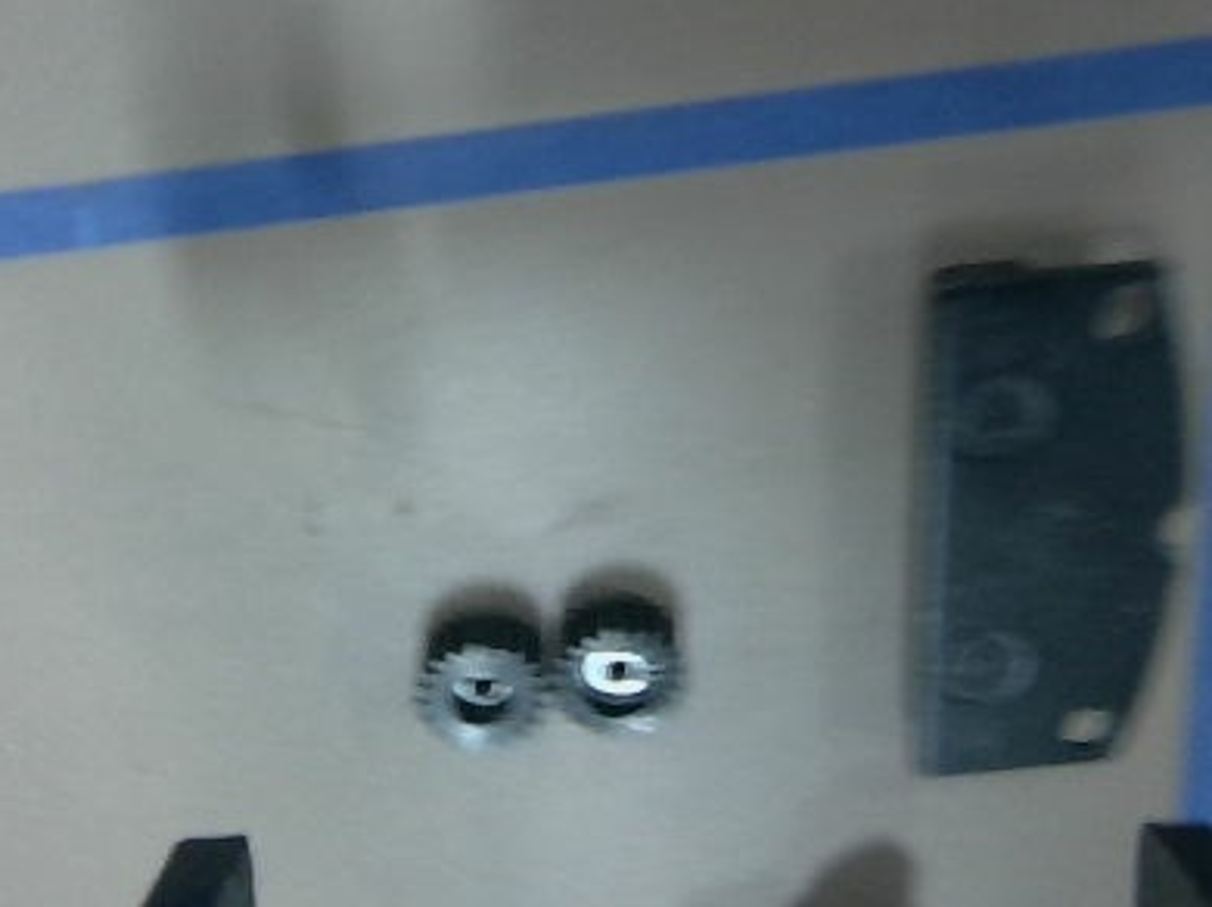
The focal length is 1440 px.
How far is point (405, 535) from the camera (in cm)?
23.2
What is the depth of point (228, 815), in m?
0.253
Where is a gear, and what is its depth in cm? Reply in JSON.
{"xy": [480, 694], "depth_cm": 24.0}
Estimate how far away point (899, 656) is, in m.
0.244
